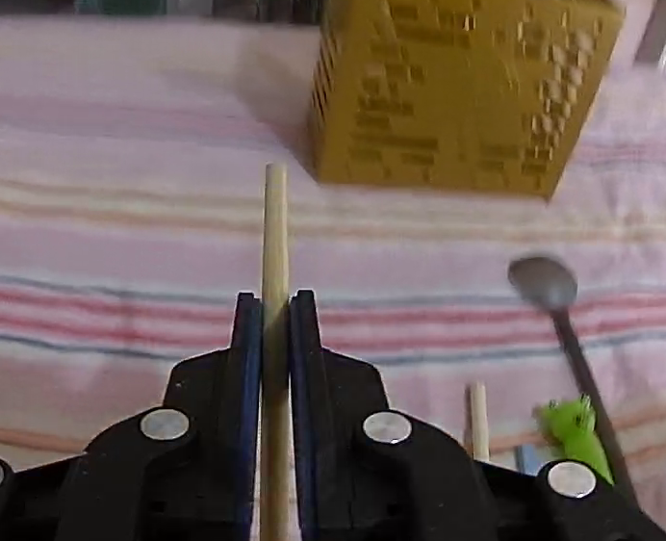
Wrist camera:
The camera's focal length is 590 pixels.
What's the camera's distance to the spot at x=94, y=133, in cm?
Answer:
31.2
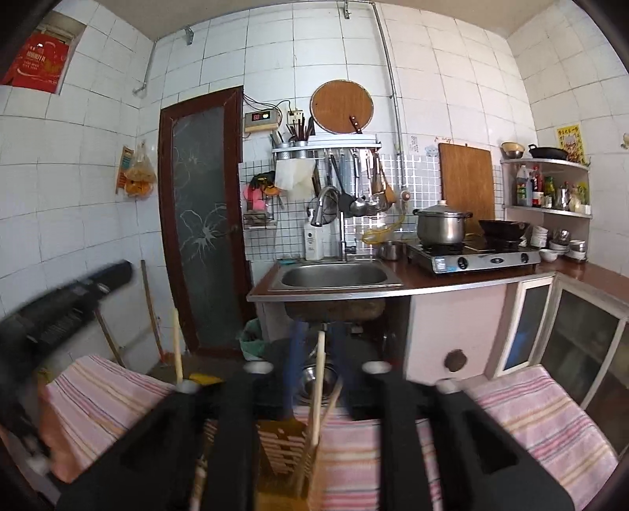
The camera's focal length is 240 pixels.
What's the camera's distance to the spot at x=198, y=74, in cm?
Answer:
118.0
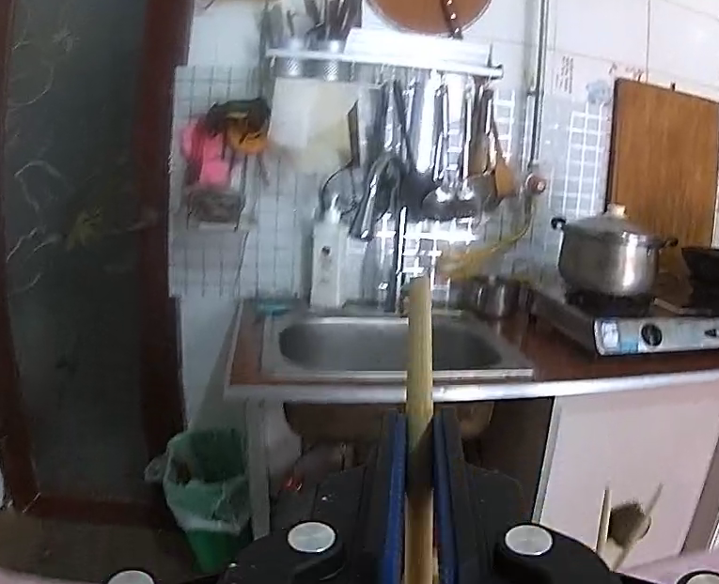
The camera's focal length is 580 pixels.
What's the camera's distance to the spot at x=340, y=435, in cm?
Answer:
110.7
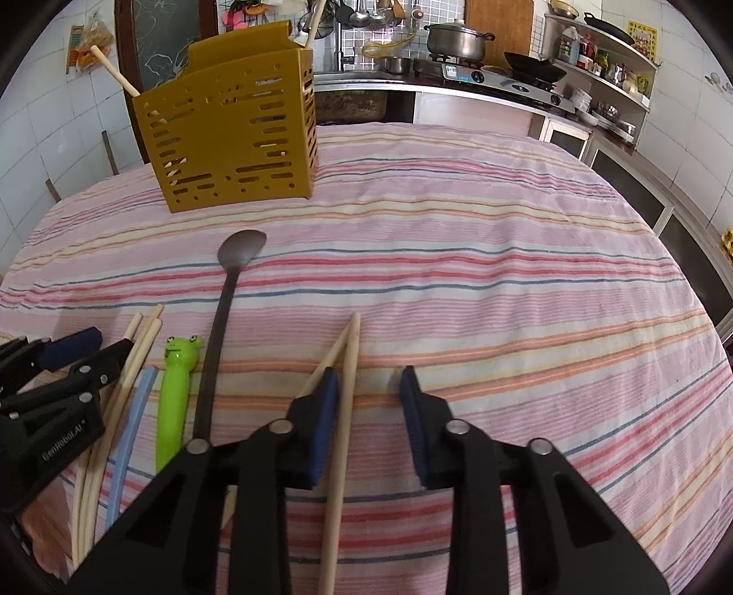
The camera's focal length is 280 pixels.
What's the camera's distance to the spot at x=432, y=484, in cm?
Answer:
6.4
